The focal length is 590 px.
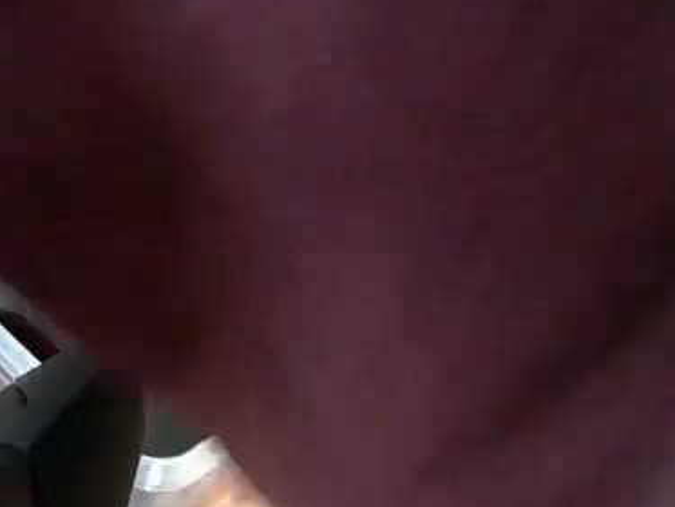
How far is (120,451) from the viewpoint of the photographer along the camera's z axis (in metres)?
0.083

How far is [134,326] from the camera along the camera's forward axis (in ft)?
0.246

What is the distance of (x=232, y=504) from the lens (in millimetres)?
451

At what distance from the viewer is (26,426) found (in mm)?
60

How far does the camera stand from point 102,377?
0.250 ft

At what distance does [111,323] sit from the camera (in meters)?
0.075

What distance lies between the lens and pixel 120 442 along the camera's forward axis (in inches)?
3.24
